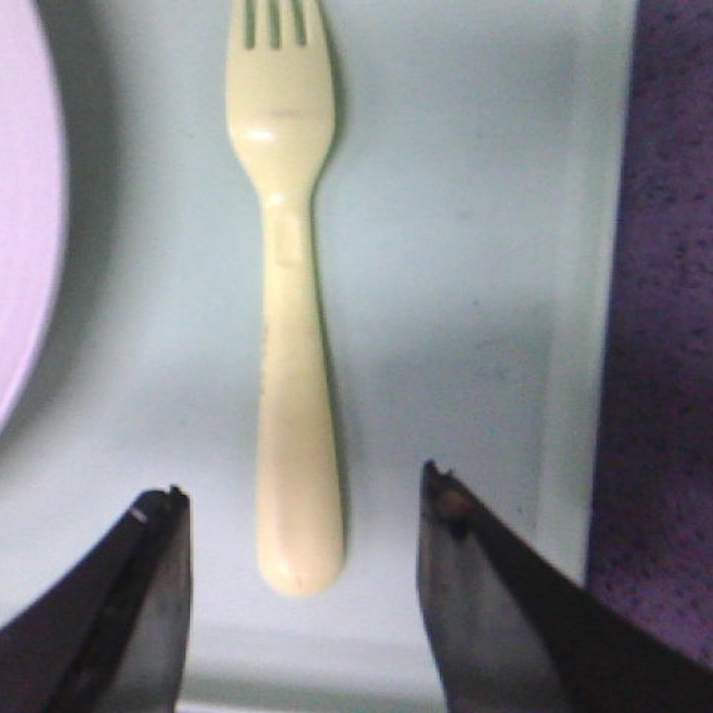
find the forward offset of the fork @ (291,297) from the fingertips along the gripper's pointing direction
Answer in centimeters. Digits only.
7.8

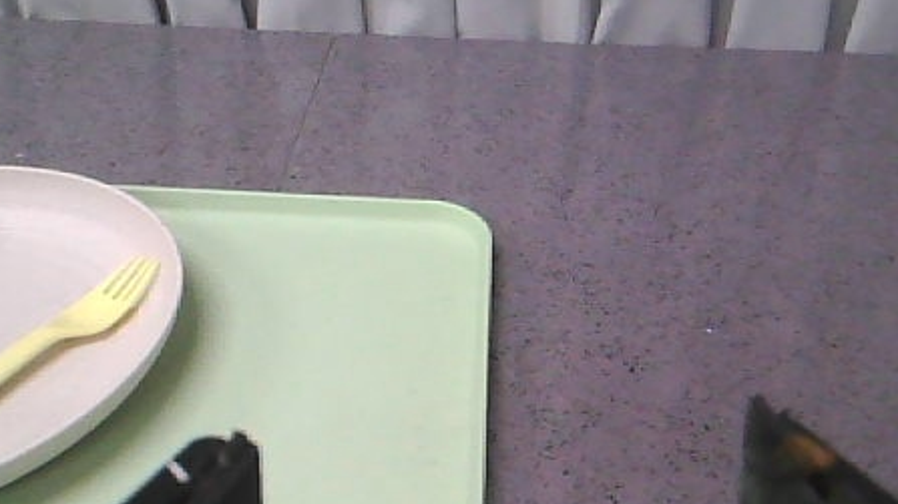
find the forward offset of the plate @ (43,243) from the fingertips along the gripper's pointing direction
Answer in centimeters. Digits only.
36.4

